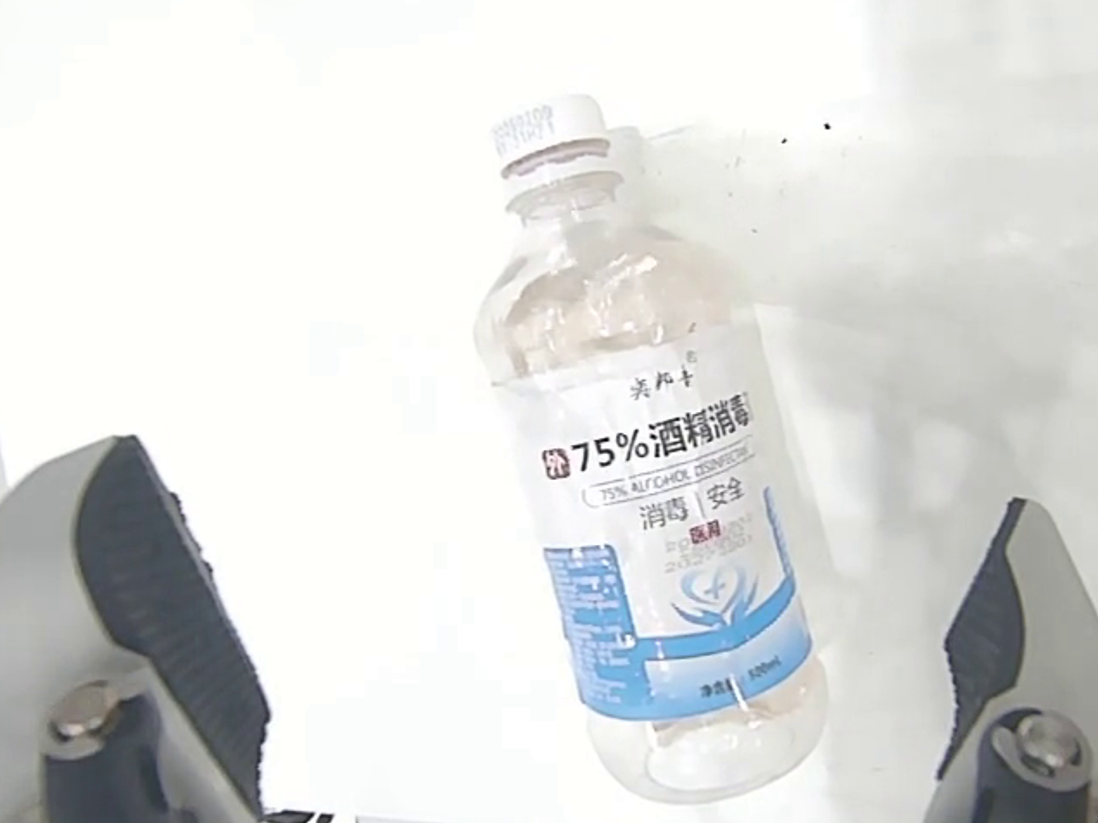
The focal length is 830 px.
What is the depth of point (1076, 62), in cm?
20.9
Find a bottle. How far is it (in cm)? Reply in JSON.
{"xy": [624, 354], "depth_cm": 18.4}
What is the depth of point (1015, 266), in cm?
22.3
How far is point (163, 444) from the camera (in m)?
0.292
